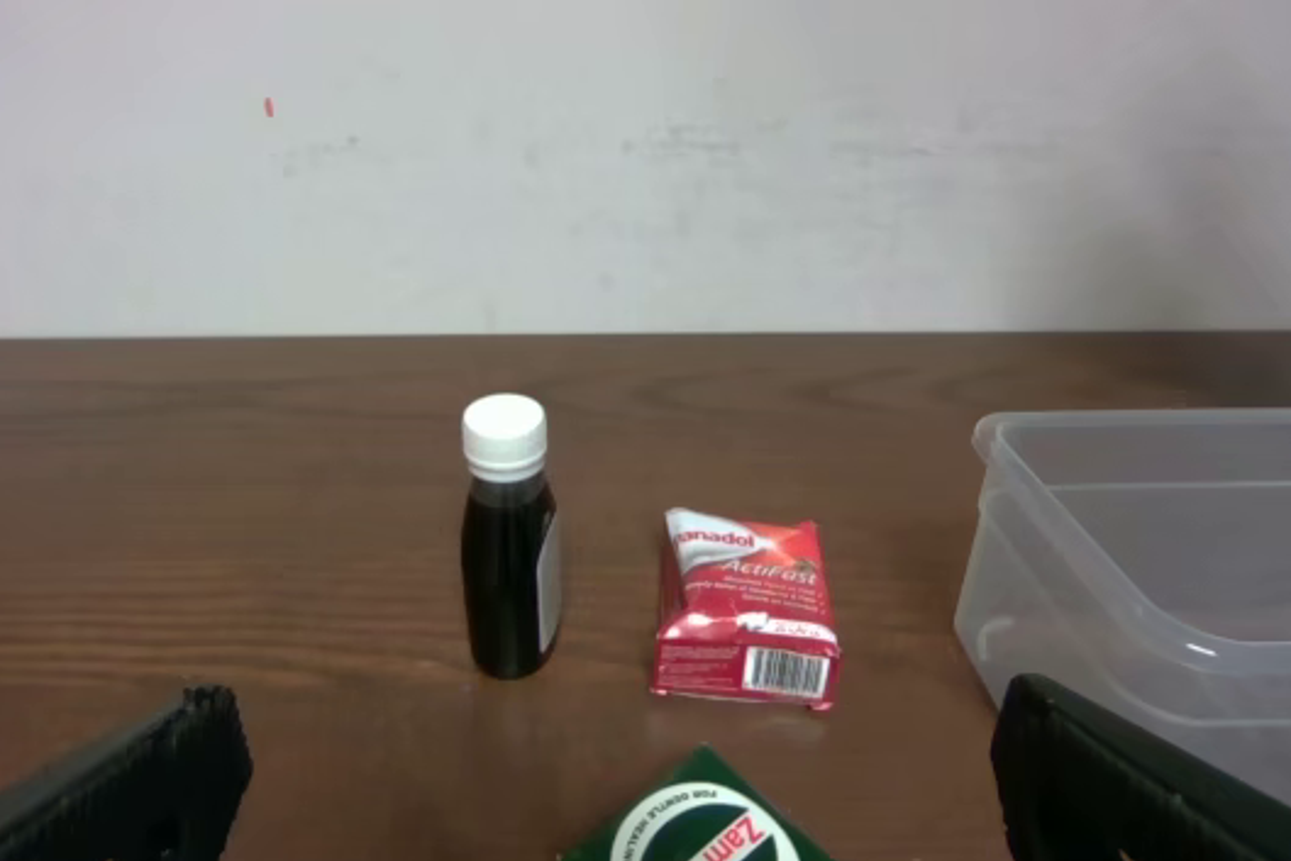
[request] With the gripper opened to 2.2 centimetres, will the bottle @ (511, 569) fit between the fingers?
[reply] No.
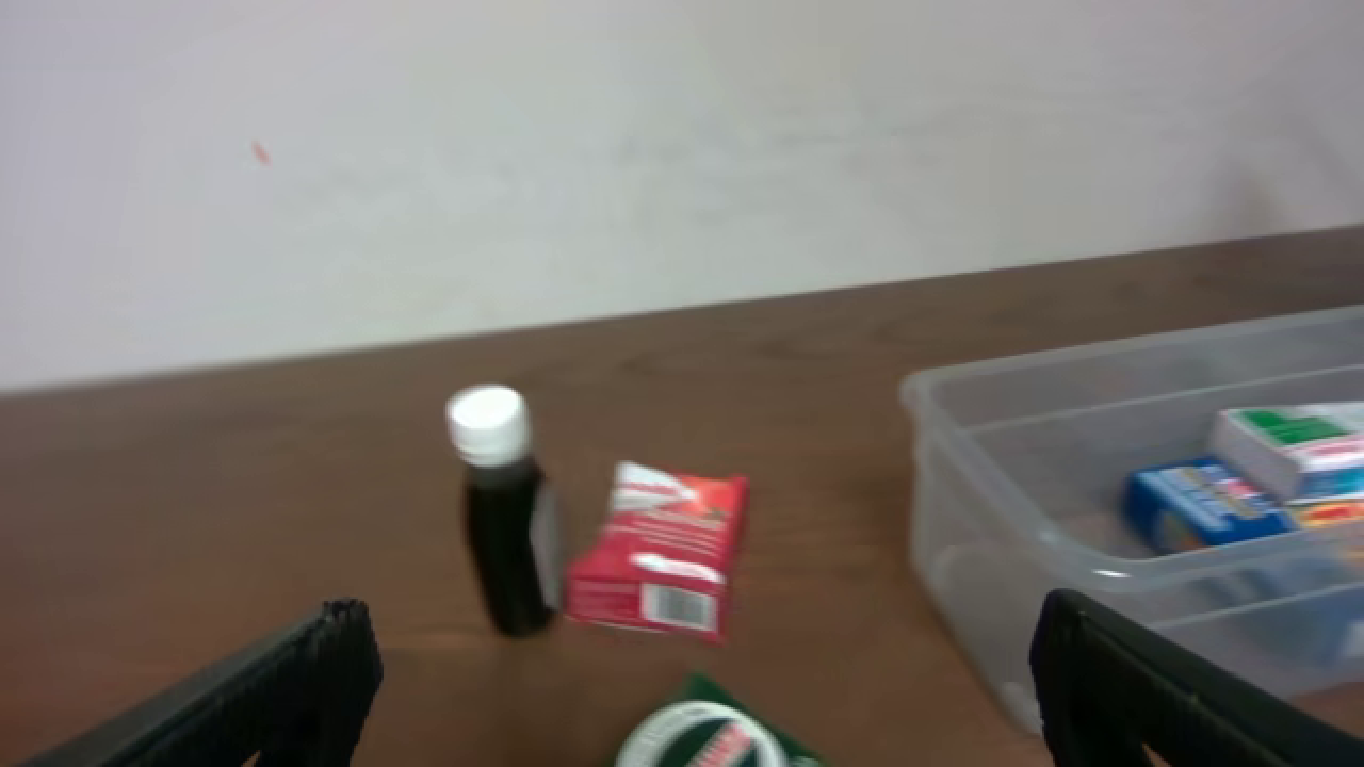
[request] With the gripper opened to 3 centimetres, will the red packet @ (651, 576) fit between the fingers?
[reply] No.
